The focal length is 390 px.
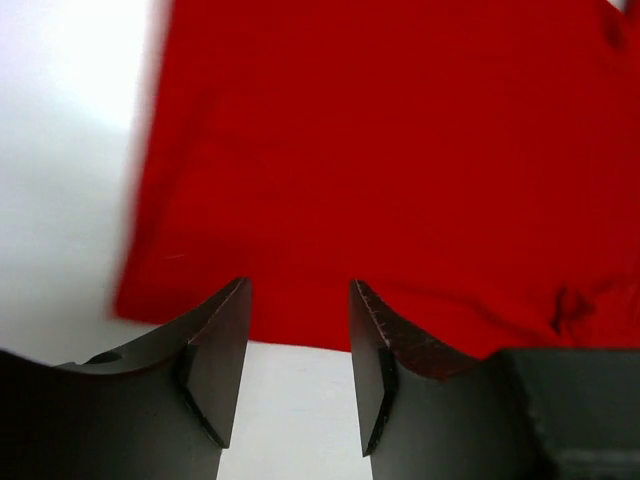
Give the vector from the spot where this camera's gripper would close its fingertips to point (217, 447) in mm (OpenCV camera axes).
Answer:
(-20, 38, -45)

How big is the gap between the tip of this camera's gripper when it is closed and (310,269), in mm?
98

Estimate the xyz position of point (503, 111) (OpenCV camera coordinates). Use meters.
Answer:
(0.151, -0.105, 0.309)

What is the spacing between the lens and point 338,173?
244mm

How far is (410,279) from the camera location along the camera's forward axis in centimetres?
29.2

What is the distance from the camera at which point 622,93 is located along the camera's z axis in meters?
0.39

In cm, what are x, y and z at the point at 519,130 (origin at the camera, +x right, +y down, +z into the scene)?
(17.1, -9.4, 32.2)

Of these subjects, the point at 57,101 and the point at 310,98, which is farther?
the point at 310,98

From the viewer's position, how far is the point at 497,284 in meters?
0.34

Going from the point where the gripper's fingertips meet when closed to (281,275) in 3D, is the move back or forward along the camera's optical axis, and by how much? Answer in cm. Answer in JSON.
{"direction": "forward", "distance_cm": 8.8}

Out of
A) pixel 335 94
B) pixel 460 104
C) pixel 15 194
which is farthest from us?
pixel 460 104

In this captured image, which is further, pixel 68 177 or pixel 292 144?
pixel 292 144

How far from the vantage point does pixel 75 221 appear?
181 mm

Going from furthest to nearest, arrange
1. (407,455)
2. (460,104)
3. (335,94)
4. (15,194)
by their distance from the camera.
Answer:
(460,104), (335,94), (15,194), (407,455)

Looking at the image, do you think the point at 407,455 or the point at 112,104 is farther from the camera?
the point at 112,104

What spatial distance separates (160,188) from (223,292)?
9.6 centimetres

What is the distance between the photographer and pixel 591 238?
412mm

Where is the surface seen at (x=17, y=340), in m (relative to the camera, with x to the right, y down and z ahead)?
(-0.135, 0.044, 0.178)

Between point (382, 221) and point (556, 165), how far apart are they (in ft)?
0.67

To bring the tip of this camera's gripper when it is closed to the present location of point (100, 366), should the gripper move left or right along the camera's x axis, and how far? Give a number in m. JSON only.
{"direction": "left", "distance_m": 0.031}

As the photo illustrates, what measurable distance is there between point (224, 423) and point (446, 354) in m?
0.07

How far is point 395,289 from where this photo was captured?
0.29 m

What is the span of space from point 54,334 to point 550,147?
39.4 cm

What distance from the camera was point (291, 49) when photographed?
0.708 feet

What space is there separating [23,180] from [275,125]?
12.3 centimetres

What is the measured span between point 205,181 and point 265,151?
38mm

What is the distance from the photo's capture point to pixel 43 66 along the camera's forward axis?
0.544 ft
